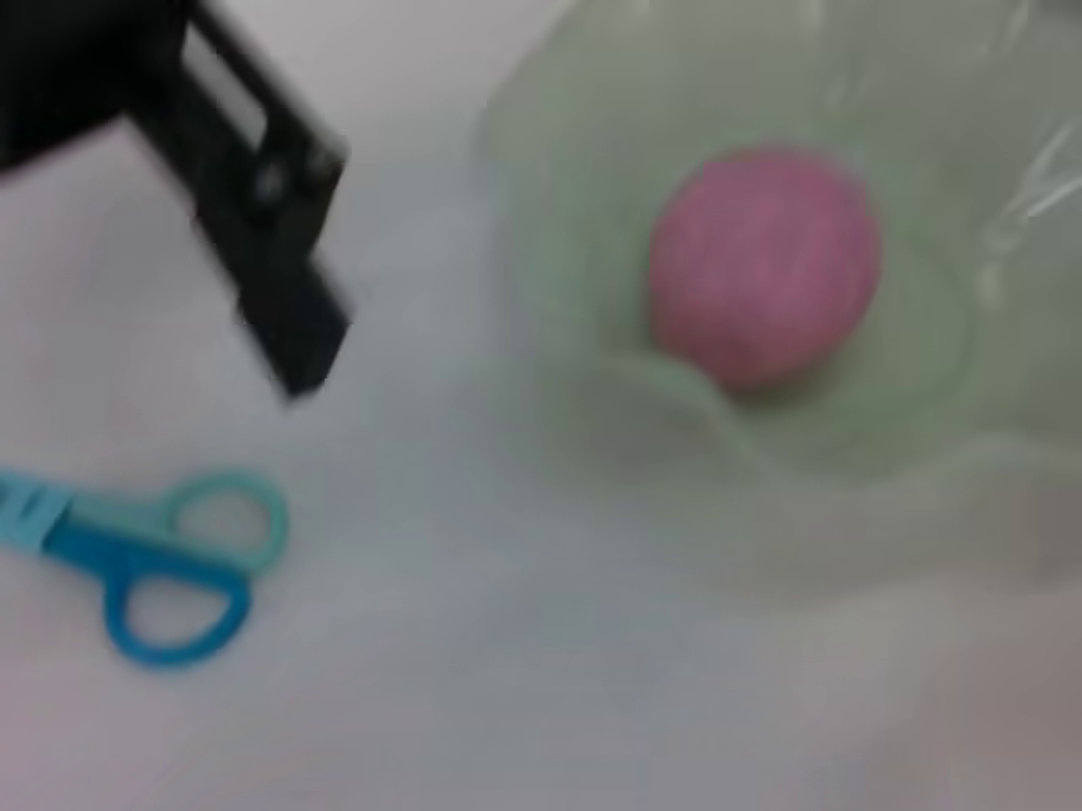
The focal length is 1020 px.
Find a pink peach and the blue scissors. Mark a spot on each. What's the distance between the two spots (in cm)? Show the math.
Pink peach: pixel (765, 264), depth ≈ 26.1 cm
Blue scissors: pixel (163, 568), depth ≈ 25.8 cm
Gap across the image ≈ 17.0 cm
Depth gap = 26.1 - 25.8 = 0.3 cm
Straight-line distance = √(gap across the image² + depth gap²) = √(17.0² + 0.3²) = 17.0 cm
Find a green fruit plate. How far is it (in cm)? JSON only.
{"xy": [912, 424], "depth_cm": 29.9}
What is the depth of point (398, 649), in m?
0.252
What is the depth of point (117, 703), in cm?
24.1
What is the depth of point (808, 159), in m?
0.273
